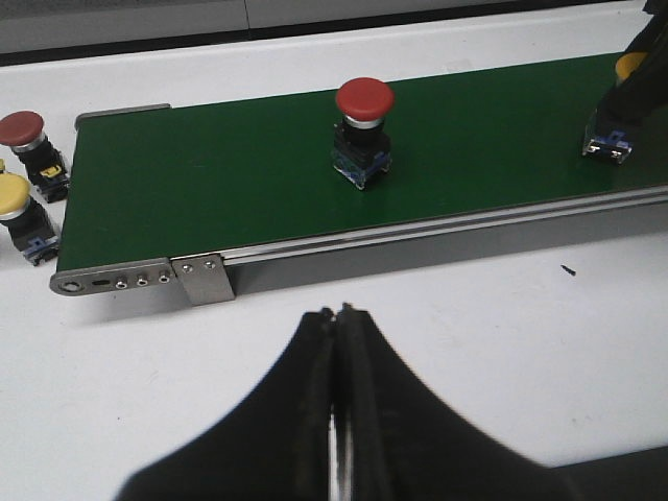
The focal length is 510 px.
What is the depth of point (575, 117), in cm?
43.4
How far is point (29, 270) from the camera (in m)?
0.433
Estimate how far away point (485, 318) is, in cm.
41.1
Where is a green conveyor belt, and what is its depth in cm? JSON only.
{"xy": [170, 183], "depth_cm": 39.5}
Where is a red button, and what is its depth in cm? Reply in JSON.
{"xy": [365, 99], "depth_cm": 34.6}
